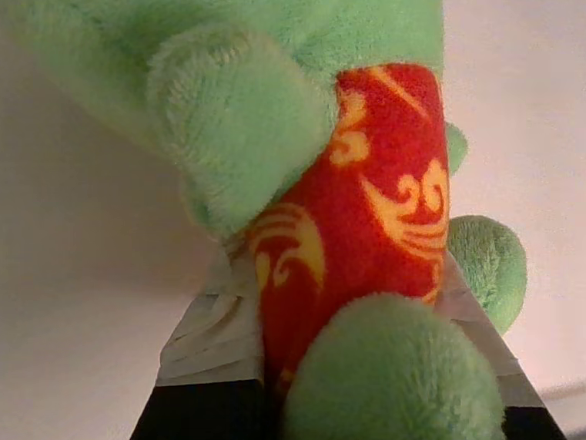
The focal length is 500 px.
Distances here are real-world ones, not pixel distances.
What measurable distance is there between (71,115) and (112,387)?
4.12 inches

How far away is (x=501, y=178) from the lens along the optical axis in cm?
30.4

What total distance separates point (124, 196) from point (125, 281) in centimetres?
3.4

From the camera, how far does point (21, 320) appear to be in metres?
0.172

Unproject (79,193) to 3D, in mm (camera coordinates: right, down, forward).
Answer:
(-81, -10, 187)

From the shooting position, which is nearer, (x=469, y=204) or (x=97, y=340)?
(x=97, y=340)

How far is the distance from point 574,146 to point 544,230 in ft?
0.240

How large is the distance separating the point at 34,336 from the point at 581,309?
0.320m

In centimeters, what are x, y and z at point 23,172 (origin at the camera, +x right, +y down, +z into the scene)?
(-9.8, -1.7, 17.9)

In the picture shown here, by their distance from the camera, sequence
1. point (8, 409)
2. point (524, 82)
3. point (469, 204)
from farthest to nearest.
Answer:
point (524, 82) > point (469, 204) > point (8, 409)

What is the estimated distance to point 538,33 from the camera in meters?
0.347

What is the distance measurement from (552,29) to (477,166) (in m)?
0.139

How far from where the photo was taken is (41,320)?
0.572ft

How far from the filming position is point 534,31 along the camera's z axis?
0.344 meters

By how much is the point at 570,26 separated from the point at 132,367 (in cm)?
37.4

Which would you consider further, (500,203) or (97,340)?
(500,203)

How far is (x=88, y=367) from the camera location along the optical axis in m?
0.180

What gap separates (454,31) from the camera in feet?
0.998

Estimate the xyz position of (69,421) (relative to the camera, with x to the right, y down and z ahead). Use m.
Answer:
(-0.082, 0.074, 0.176)

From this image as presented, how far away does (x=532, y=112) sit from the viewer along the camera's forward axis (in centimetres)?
32.9

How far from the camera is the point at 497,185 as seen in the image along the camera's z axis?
30.2 cm

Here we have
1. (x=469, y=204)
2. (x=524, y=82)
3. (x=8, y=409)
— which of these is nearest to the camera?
(x=8, y=409)
